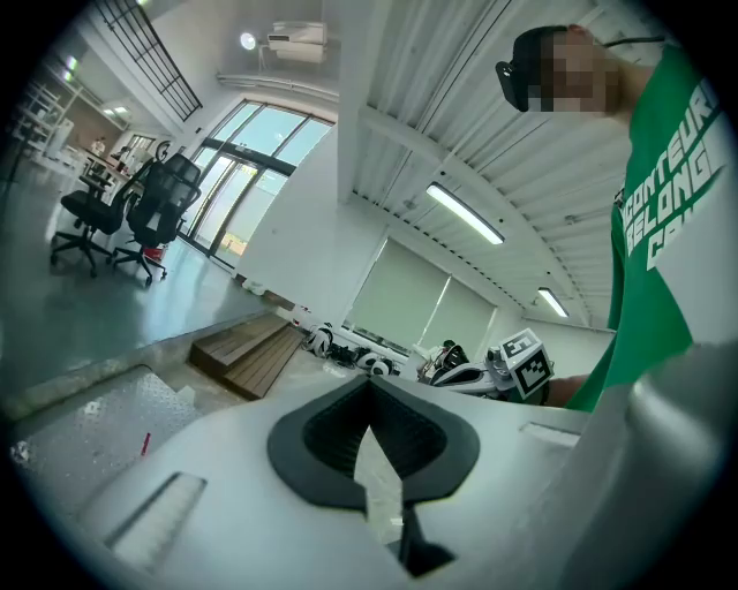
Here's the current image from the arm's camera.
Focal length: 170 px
Comparing pixel (273,193) and pixel (212,297), the more distant object is pixel (273,193).
The estimated depth of pixel (385,241) from the camera is 3.5 meters.
Compared with pixel (230,311), pixel (510,274) is farther from the lens by 1.3 meters.
From where the picture was taken, pixel (436,292) is about 3.7 meters away.
